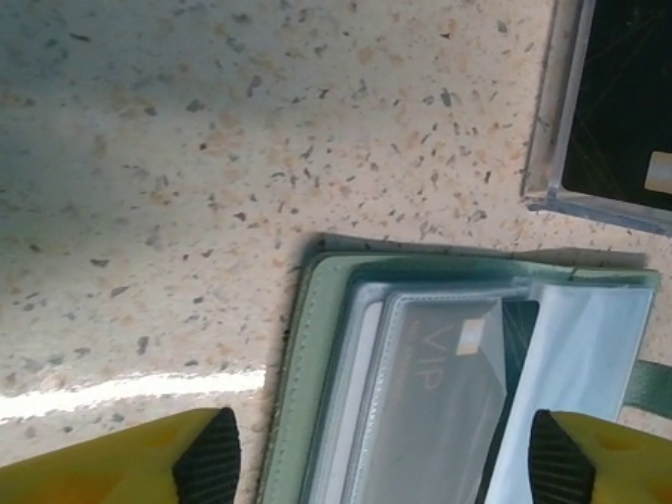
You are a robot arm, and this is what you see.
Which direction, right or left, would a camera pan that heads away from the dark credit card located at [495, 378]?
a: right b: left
b: left
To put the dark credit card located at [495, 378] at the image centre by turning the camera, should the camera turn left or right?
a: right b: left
a: right
